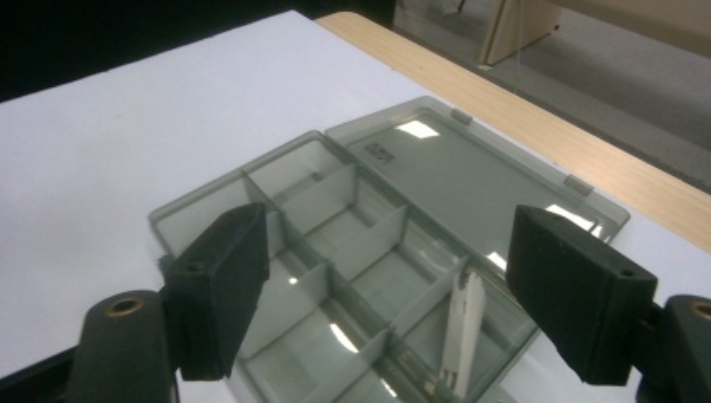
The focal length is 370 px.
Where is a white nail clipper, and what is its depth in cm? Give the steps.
Location: (467, 303)
Edge pixels: (446, 330), (477, 335)
Apparent size = √((477 - 446)² + (335 - 330)²) = 31 px
Real size ≈ 1.7 cm
Depth = focal length · real size / apparent size = 370 · 1.7 / 31 = 20.3 cm
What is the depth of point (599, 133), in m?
1.391
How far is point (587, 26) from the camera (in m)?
1.945
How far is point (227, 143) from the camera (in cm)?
32.4
